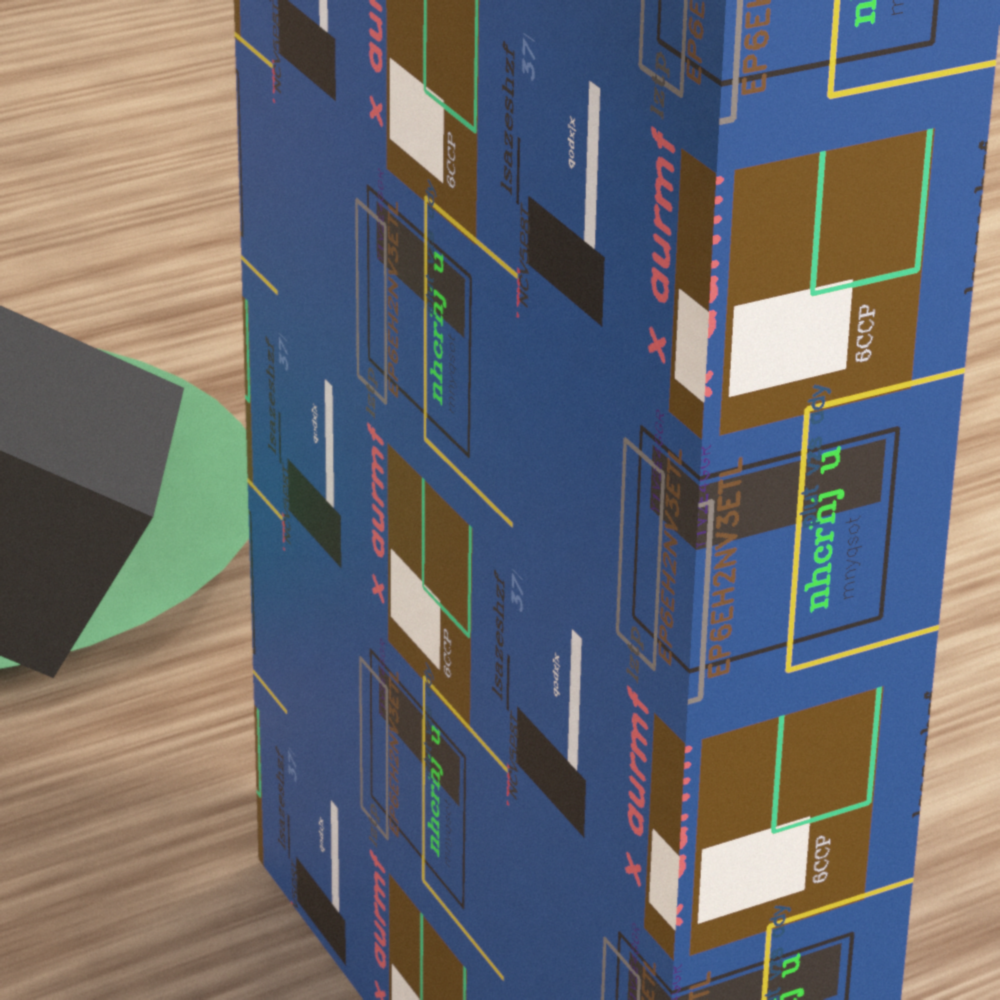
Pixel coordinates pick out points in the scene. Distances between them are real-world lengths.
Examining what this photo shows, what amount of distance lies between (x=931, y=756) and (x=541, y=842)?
0.228m

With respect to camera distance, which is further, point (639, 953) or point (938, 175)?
point (639, 953)

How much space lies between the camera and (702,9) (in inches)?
19.25

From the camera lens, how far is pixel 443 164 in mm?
588

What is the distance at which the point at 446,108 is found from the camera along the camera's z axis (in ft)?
1.906

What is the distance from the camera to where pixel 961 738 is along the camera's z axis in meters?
0.828

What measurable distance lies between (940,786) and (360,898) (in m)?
0.172

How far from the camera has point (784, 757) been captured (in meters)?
0.564

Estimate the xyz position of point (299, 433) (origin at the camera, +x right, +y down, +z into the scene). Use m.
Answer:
(-0.043, -0.014, 0.686)

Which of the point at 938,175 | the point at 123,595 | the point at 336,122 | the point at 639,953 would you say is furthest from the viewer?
the point at 123,595

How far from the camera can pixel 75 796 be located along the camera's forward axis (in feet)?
2.623

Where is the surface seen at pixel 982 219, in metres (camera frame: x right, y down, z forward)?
(0.168, -0.098, 1.104)

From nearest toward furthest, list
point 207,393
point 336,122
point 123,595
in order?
point 336,122, point 123,595, point 207,393

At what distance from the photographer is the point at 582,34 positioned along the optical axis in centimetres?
52.6

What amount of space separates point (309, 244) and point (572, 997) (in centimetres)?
16.4

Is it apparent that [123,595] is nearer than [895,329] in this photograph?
No

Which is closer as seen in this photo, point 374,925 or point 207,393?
point 374,925

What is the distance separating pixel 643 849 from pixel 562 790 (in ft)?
0.103

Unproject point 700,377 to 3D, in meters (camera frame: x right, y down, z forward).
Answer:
(0.033, -0.020, 0.516)

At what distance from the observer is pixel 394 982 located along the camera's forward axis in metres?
0.709

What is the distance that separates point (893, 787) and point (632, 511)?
0.078 m

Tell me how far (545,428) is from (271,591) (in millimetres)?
166

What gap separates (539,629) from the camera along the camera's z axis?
23.45 inches
